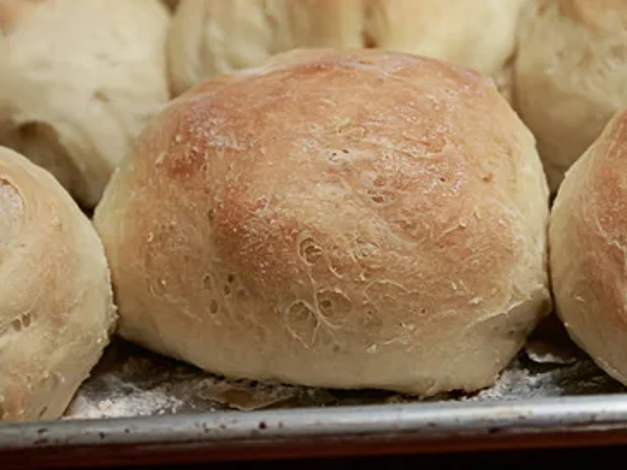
Measured point to point, the baked dinner roll @ (333, 226) and point (293, 107) are 1 inch apart.
Measured point to point, point (78, 310) and point (57, 95) are 3 inches apart.
Given the baked dinner roll @ (333, 226) and point (57, 95), the farther one from the lens is point (57, 95).
Relative to the camera, point (61, 298) sits at a depth of 13 inches.
The depth of point (78, 310) is 13 inches.
The distance from the camera to point (293, 107) comes out to 13 inches.
